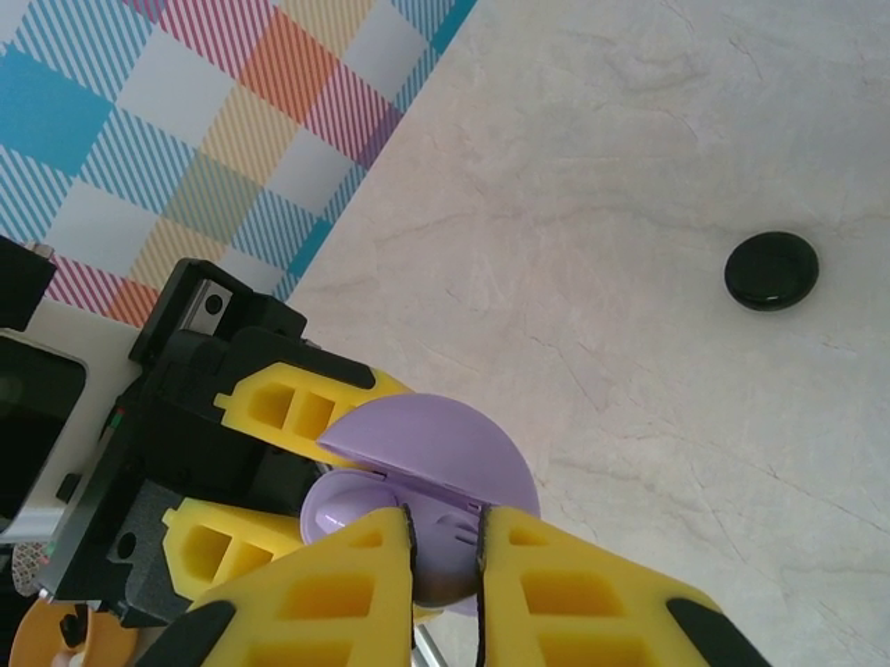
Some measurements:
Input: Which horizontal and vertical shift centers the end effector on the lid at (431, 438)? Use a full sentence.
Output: The planar move that aligns the end effector with the lid at (431, 438) is 3 millimetres left and 8 millimetres up.
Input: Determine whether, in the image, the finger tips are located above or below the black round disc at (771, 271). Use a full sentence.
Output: The finger tips appear below the black round disc at (771, 271) in the image.
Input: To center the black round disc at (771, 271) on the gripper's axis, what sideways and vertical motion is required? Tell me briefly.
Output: Move 195 millimetres right and 36 millimetres down.
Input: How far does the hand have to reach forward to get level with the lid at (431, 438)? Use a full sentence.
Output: Looking down the gripper's axis, the fingertips are behind the lid at (431, 438) by 18 millimetres.
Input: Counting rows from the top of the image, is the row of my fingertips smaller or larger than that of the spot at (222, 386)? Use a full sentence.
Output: The row number is larger for the fingertips.
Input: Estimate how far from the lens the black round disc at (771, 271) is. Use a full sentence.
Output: The black round disc at (771, 271) lies at roughly 322 millimetres from the camera.
